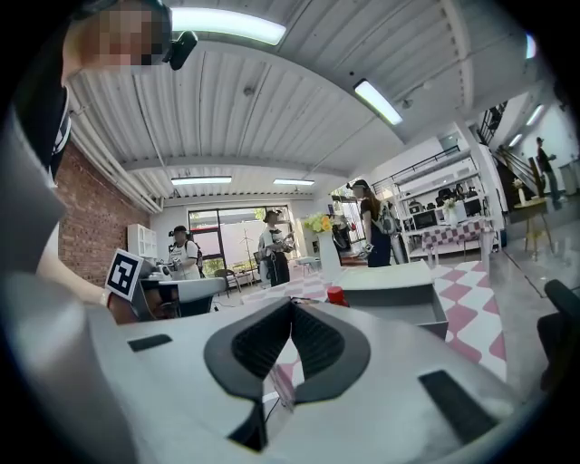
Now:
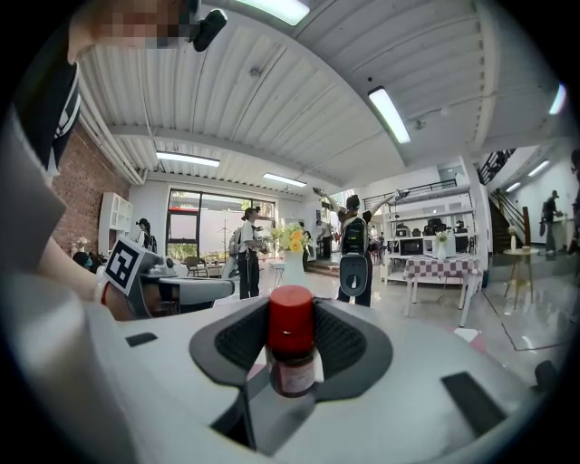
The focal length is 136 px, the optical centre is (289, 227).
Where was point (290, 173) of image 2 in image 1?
[297, 174]
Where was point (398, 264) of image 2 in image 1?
[418, 241]
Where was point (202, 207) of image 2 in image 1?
[221, 222]
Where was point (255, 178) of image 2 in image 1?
[265, 186]
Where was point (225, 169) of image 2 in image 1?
[236, 184]
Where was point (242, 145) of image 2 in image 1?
[248, 158]
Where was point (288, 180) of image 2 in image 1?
[297, 181]
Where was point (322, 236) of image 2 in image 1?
[338, 228]
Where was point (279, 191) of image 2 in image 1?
[289, 194]
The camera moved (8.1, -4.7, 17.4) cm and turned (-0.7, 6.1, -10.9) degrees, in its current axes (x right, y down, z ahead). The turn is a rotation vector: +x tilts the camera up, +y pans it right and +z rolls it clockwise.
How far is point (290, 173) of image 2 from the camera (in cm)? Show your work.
Match in image 1: (297, 174)
Lens distortion: small
Without the rotation = (297, 174) rotated by (0.7, -6.1, 10.9) degrees = (293, 173)
Disparity in x = 293 - 290 = 3 px, too small to triangulate
Estimated depth ≈ 368.4 cm
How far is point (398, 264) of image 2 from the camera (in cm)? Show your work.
Match in image 1: (418, 241)
Lens distortion: too large to triangulate
Estimated depth ≈ 327.2 cm
